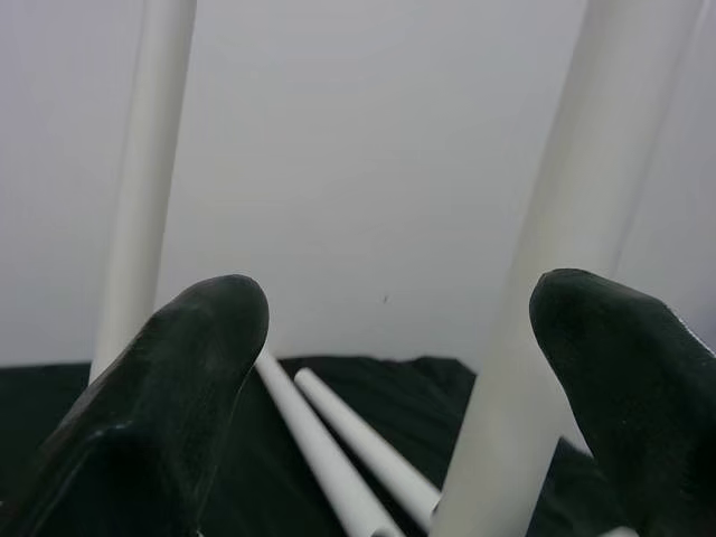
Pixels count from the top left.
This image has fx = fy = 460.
I want to know how far the point at 545,284 is from the camera.

About 9.6 centimeters from the camera.

Say the depth of the leg near 558,280.

Depth: 9.2 centimeters.

Report the depth value at the point at 629,401.

Maybe 6.9 centimeters.

Could you estimate how far the point at 180,331 is from the camera?

7.0 centimeters.

What's the depth of the point at 585,292 in this frame?

It's 8.4 centimeters away.

checking depth order, the point at 640,470 or the point at 255,340 nearer the camera?

The closer one is the point at 640,470.

Estimate the distance from the camera to the point at 229,351.

Estimated at 7.7 centimeters.

